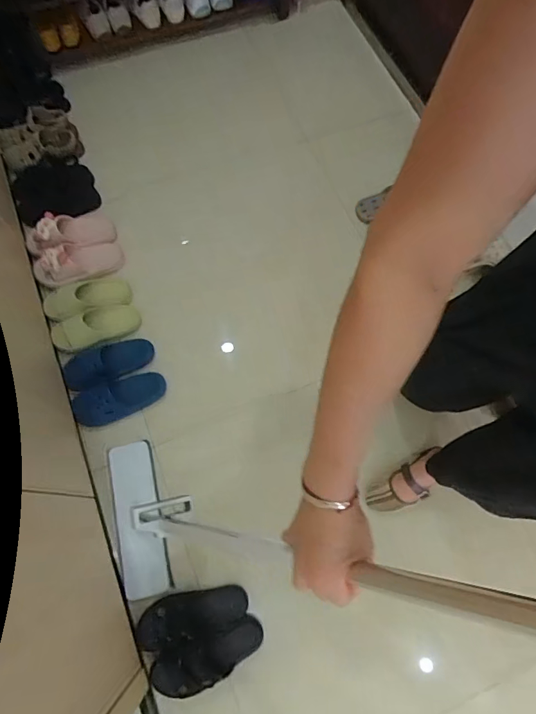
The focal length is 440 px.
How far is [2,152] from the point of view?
1.280 metres

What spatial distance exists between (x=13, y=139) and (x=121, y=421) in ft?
3.116

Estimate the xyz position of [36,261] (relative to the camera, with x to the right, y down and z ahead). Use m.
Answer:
(-0.657, -0.271, 1.242)

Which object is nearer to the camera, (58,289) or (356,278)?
(356,278)

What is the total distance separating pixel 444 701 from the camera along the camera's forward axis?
0.948 m

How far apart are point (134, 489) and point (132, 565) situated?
0.170 meters

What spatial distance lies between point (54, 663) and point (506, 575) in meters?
0.973

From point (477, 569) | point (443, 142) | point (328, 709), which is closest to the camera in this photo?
point (443, 142)

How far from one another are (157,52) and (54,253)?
2.949 feet

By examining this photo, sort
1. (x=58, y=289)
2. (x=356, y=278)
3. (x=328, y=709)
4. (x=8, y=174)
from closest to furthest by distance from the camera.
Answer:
(x=356, y=278), (x=328, y=709), (x=58, y=289), (x=8, y=174)

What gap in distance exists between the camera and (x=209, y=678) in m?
0.897

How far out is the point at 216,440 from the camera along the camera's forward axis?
3.703 feet

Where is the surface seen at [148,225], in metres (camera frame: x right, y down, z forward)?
(-0.382, -0.421, 1.395)

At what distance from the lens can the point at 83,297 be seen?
46.29 inches

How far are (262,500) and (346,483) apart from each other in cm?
71.7

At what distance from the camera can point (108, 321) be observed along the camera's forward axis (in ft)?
3.875

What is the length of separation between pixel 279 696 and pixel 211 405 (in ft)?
2.213

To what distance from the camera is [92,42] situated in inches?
57.63

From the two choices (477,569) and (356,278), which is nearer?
(356,278)

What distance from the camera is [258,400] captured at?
46.29 inches

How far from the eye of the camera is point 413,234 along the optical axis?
0.870ft

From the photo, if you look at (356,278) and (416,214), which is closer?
(416,214)

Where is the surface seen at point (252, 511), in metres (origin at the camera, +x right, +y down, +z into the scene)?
(-0.036, 0.365, 1.035)
